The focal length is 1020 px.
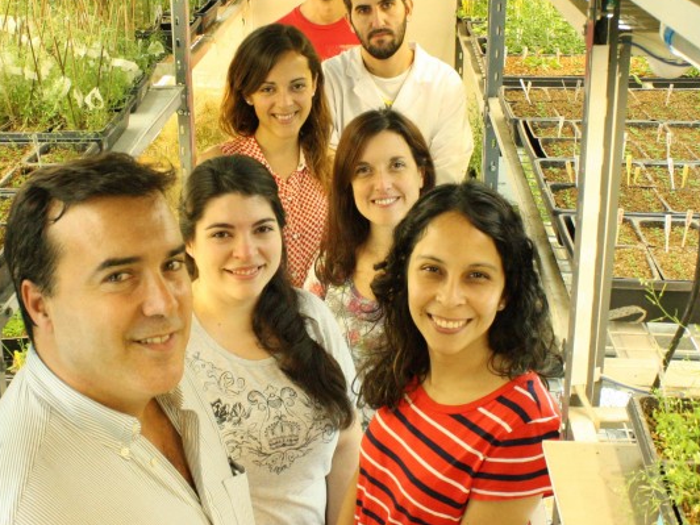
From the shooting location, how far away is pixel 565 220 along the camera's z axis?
8.35 feet

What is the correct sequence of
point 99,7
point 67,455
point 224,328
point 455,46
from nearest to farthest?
1. point 67,455
2. point 224,328
3. point 99,7
4. point 455,46

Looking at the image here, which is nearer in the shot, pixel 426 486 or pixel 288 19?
pixel 426 486

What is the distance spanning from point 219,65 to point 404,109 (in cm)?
232

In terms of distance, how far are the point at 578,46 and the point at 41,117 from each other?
256 cm

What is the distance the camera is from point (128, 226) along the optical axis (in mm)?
1407

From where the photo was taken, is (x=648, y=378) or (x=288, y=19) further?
(x=288, y=19)

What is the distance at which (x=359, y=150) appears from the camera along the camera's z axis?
9.04 feet

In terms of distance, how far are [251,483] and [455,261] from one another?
65 cm

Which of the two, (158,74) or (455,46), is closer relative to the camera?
(158,74)

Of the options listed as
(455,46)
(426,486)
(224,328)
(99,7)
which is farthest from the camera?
(455,46)

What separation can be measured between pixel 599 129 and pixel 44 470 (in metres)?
0.96

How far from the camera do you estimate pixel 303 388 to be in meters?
2.15

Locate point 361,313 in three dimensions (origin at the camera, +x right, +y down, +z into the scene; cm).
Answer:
(3, 13, 266)

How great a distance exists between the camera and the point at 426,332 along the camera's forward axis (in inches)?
75.1

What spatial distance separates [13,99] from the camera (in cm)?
298

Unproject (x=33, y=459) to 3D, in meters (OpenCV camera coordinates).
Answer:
(-0.40, 0.25, 1.26)

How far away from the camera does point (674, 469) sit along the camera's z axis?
1.39 metres

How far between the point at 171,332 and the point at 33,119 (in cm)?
175

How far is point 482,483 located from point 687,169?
1.57 metres

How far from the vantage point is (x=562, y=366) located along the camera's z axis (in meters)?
2.17

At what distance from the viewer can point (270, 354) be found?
7.10 ft

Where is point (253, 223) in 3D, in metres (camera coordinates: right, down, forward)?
(-0.21, -0.09, 2.20)
